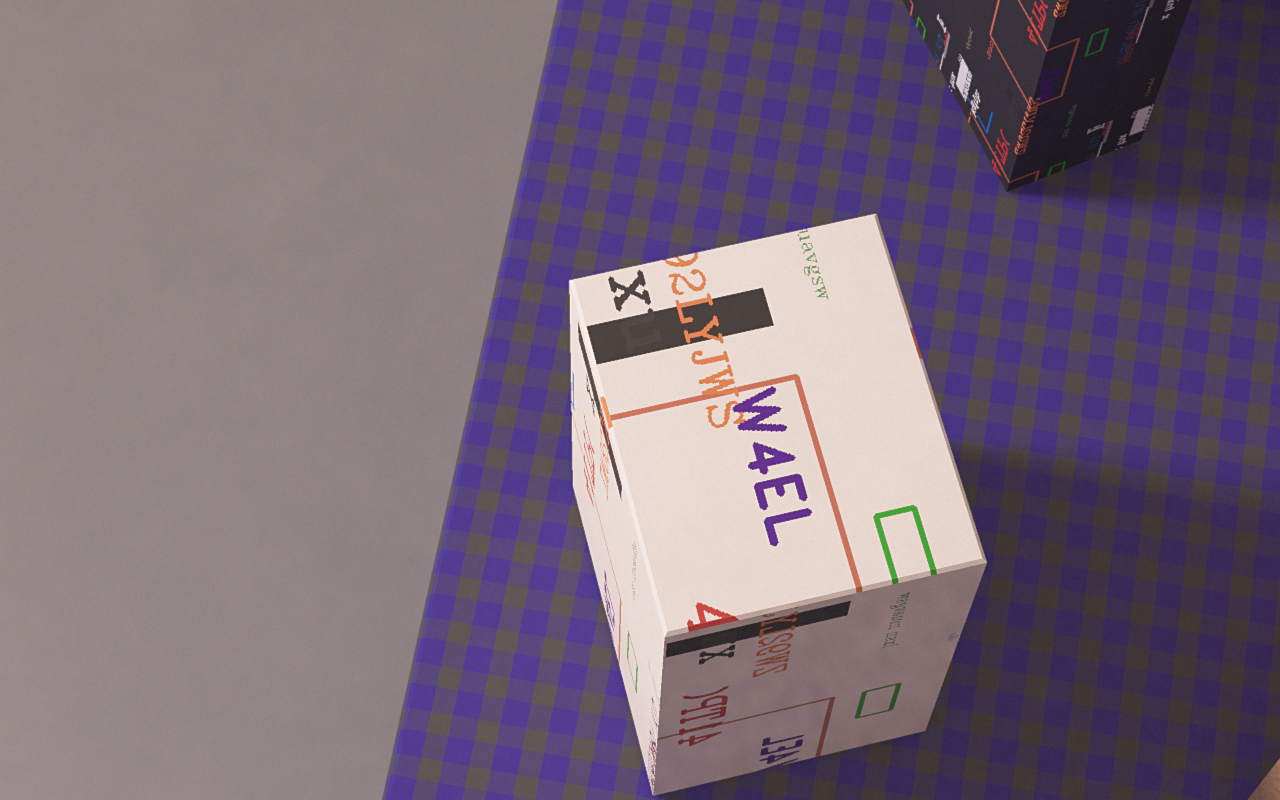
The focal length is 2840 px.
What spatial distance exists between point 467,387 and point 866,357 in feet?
3.425

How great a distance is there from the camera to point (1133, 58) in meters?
0.675

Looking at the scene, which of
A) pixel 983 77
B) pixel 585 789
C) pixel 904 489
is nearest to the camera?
pixel 904 489

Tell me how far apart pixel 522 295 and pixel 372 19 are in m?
1.027

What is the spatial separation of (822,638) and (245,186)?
1.126 m

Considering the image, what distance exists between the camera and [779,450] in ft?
1.849

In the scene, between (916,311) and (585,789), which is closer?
(585,789)

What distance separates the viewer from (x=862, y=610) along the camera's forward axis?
564 millimetres

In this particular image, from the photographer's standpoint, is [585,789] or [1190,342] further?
[1190,342]

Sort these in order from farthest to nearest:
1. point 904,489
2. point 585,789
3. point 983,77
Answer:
point 983,77 → point 585,789 → point 904,489

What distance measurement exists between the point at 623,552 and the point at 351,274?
1.058 metres

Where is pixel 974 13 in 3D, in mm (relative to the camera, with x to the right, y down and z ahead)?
(81, -94, 689)

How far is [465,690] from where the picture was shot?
26.06 inches

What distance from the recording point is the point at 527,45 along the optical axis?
169.6 cm

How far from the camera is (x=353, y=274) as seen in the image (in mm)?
1633

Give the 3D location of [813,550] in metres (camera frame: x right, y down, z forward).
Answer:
(0.034, 0.029, 0.555)

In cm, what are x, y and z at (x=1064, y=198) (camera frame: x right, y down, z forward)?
(10.7, -5.1, 71.6)

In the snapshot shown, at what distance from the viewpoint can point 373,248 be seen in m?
1.640

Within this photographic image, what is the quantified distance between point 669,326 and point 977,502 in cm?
13.8

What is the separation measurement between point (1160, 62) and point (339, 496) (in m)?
0.951

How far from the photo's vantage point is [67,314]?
5.317 ft

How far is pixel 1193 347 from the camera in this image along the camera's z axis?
2.296 ft
